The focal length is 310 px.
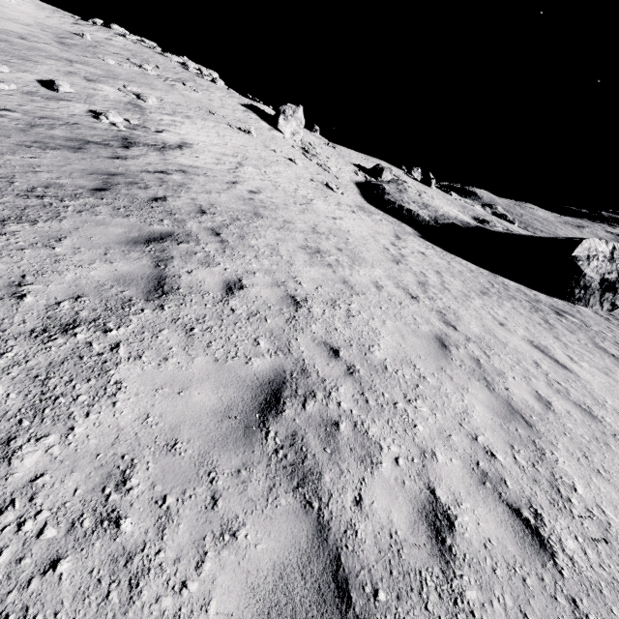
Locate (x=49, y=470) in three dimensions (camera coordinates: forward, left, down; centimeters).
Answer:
(221, 186, 115)

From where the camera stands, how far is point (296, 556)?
2242mm

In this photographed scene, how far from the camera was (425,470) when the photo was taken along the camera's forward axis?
3225 mm

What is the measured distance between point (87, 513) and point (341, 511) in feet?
6.15

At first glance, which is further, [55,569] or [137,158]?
[137,158]

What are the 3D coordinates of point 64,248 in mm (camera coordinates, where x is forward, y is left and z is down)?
(4590, 3636, -911)

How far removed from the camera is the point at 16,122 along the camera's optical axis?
32.8 ft

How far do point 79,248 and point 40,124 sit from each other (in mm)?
9803

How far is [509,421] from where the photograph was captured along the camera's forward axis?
460 cm

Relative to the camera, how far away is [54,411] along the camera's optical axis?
8.43 ft

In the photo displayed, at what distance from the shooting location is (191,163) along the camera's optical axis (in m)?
13.3

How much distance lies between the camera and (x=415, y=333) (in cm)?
619

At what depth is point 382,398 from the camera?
13.0 ft

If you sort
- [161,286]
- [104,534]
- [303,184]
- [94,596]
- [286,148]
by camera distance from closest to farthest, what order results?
[94,596]
[104,534]
[161,286]
[303,184]
[286,148]

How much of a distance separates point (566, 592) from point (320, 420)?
2478 mm

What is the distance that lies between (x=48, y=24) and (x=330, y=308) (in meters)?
40.0

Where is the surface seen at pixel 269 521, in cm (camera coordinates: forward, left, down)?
(238, 31, 163)

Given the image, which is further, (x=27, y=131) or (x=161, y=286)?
(x=27, y=131)

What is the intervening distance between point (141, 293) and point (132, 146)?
1111cm

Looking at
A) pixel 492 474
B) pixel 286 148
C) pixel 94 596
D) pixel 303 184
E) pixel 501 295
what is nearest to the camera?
pixel 94 596

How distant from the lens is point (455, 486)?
317 cm

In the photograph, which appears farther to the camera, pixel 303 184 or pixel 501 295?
pixel 303 184

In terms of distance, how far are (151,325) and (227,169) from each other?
1325 centimetres
